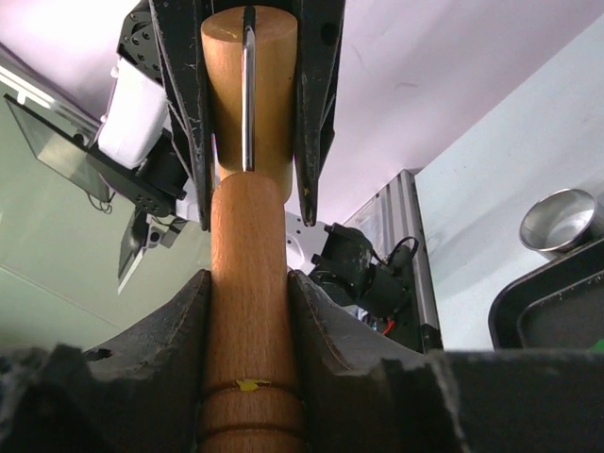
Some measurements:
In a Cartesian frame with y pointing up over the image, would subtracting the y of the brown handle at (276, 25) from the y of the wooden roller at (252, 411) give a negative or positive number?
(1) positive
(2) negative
2
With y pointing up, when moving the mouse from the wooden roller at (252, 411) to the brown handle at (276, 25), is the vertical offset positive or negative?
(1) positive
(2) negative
1
